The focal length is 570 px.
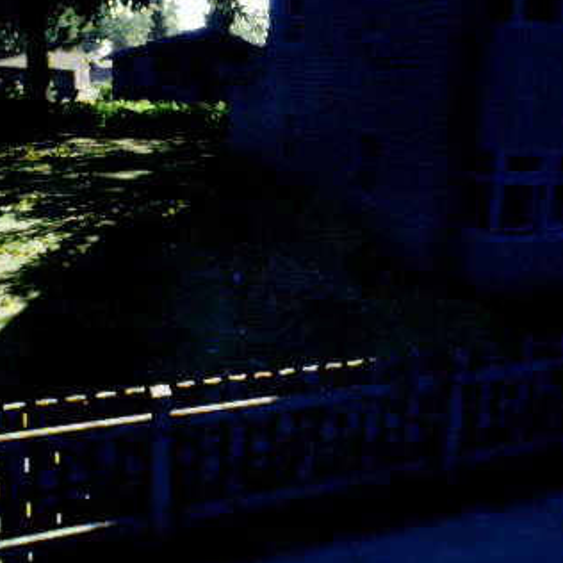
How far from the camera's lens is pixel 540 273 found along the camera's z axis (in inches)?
398

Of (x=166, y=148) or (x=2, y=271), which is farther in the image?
(x=166, y=148)

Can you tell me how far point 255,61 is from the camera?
21.5 m

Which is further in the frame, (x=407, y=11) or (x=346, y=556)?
(x=407, y=11)

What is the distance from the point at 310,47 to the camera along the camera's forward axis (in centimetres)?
1468

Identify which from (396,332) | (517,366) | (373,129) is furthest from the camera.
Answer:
(373,129)

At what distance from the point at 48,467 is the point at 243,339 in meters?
4.01

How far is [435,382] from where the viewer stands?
5.05m

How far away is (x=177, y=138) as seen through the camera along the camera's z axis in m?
31.1

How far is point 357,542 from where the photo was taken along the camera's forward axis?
4721mm

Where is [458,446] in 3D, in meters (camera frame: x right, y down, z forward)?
(1.58, 1.42, 5.44)

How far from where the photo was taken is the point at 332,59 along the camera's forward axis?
44.3 feet

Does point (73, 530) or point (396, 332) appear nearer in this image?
point (73, 530)

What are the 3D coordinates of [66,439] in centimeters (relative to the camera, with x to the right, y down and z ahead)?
(-147, 104, 413)

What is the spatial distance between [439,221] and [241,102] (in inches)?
529

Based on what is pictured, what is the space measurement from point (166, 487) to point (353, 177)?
31.8ft

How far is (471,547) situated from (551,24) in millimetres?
7721

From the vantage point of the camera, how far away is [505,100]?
29.0ft

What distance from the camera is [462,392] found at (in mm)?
5124

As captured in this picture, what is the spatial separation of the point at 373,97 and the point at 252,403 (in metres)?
8.99

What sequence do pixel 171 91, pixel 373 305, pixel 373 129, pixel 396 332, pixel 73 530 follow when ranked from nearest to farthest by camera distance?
pixel 73 530 → pixel 396 332 → pixel 373 305 → pixel 373 129 → pixel 171 91

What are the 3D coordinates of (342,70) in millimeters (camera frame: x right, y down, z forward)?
(1467, -5079, 12997)

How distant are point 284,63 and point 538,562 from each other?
15059 mm
